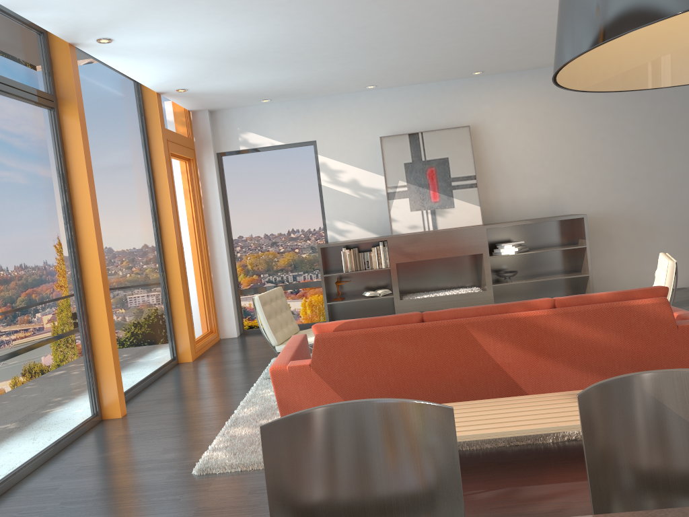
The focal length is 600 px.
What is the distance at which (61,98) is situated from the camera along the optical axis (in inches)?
194

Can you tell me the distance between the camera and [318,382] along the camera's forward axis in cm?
351

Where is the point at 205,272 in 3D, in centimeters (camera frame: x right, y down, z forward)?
(-188, 27, 809)

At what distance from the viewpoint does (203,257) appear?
808 cm

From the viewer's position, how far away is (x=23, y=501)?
11.7ft

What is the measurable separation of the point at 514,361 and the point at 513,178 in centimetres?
511

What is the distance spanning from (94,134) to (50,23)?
1305mm

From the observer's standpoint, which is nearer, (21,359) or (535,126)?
(21,359)

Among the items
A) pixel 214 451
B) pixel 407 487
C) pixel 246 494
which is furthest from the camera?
pixel 214 451

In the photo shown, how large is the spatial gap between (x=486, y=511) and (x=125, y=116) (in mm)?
5375

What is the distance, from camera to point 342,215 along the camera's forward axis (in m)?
8.25

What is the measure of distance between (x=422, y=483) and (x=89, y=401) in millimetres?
4199

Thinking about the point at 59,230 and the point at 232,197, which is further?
the point at 232,197

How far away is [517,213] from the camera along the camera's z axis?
8.12 m

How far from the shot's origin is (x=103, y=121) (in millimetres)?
5832

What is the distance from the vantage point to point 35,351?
428cm

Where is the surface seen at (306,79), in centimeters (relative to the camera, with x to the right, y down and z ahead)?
(-45, -206, 709)

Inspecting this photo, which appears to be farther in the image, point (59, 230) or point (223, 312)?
point (223, 312)

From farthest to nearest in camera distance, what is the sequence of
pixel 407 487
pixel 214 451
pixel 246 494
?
pixel 214 451 > pixel 246 494 > pixel 407 487

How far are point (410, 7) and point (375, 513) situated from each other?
14.6 ft

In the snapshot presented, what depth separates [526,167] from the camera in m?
8.08

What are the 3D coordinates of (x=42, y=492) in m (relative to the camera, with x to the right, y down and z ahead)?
(-1.86, 1.47, 3.67)

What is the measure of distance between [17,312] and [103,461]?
3.89 ft
